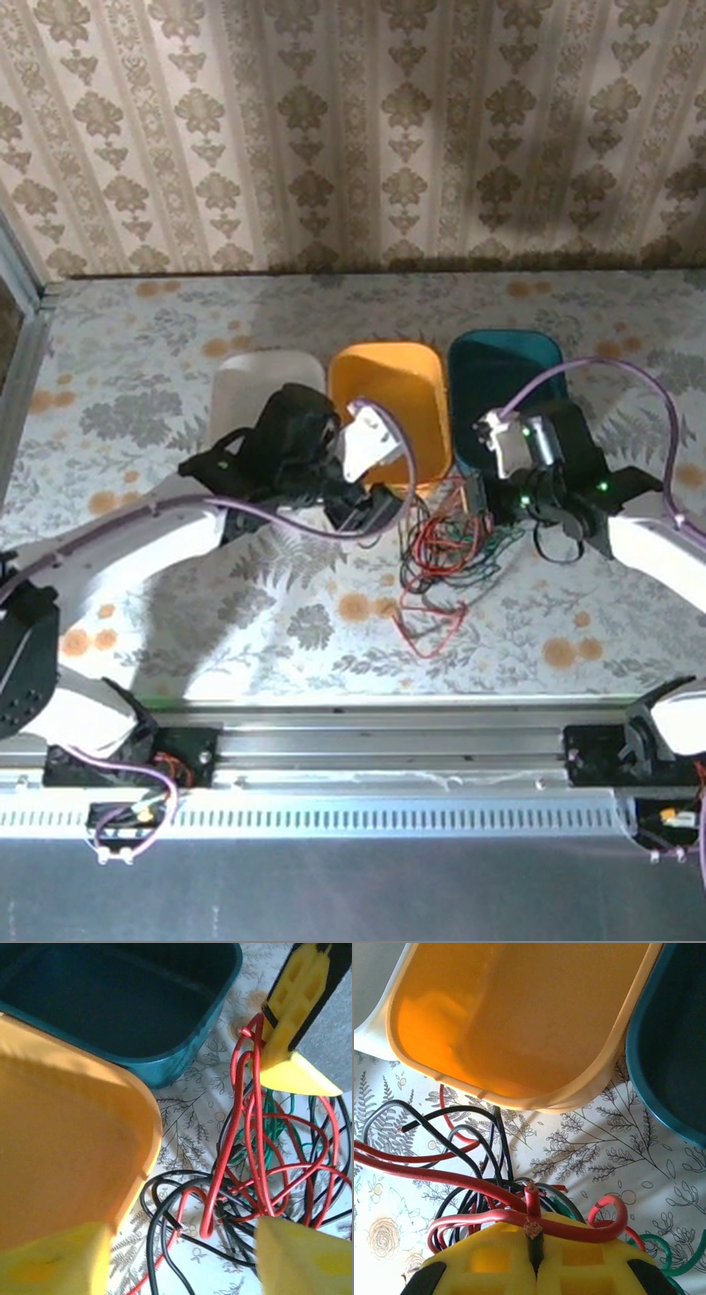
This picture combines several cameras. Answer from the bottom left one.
nearest pick (point (18, 1135), point (319, 1256)) = point (319, 1256)
est. distance the orange bin at (22, 1135) to point (56, 1239) = 8.0 in
Euclidean point (333, 1246)–point (151, 978) = 12.4 in
excess range of point (151, 978) relative to point (56, 1239) = 9.8 in
front-most of the orange bin at (22, 1135), point (312, 1020) = point (312, 1020)
camera depth of point (333, 1246) = 2.8 in
